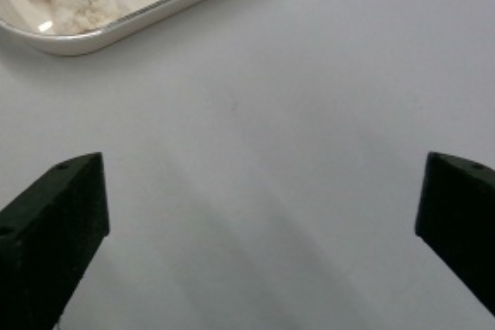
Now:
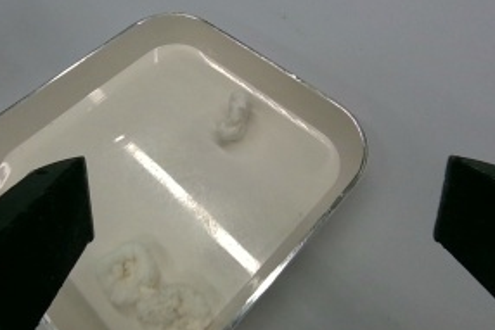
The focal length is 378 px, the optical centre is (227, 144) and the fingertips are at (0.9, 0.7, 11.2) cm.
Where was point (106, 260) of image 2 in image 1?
out of view
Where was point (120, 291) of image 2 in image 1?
out of view
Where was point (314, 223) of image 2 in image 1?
out of view
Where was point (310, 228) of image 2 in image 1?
out of view
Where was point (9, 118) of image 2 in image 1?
out of view
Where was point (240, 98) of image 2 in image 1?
out of view
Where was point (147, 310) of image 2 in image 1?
out of view
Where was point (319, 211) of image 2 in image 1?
out of view
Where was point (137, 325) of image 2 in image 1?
[46, 14]
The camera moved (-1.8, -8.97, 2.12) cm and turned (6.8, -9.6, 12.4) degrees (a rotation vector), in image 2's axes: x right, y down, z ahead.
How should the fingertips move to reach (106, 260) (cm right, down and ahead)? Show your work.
In image 1: out of view, so can't triangulate
Depth by eye ≈ 15.5 cm
Right of the camera = (x - centre x) · depth / focal length = (106 - 227) · 15.5 / 378 = -5.0 cm
Down from the camera = (y - centre y) · depth / focal length = (260 - 144) · 15.5 / 378 = 4.8 cm
From the fingertips = (right, down, depth) - fingertips = (-5.0, 4.8, 15.5) - (0.9, 0.7, 11.2) = (-5.9, 4.1, 4.3) cm
Between the fingers? no
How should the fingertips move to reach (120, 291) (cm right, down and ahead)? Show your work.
In image 1: out of view, so can't triangulate
Depth by eye ≈ 14.5 cm
Right of the camera = (x - centre x) · depth / focal length = (120 - 227) · 14.5 / 378 = -4.1 cm
Down from the camera = (y - centre y) · depth / focal length = (291 - 144) · 14.5 / 378 = 5.6 cm
From the fingertips = (right, down, depth) - fingertips = (-4.1, 5.6, 14.5) - (0.9, 0.7, 11.2) = (-5.0, 4.9, 3.3) cm
Between the fingers? no
